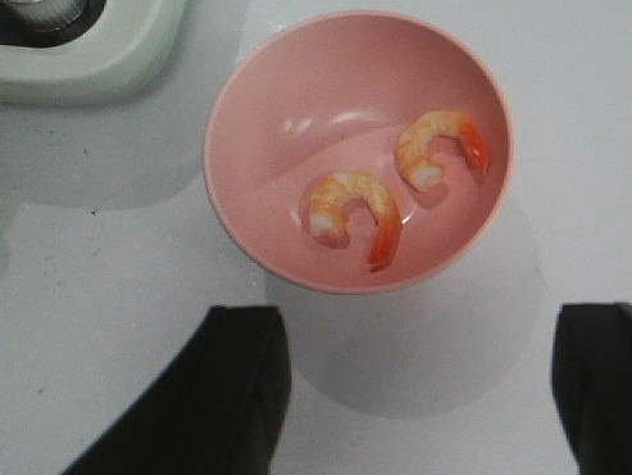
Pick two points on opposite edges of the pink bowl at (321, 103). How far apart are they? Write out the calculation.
Real span ≈ 13.3 cm
Opposite edges: (204, 152), (510, 152)
Span in pixels = 510 − 204 = 306 px
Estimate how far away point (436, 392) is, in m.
0.293
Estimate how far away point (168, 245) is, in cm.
32.0
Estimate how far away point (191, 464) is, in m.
0.078
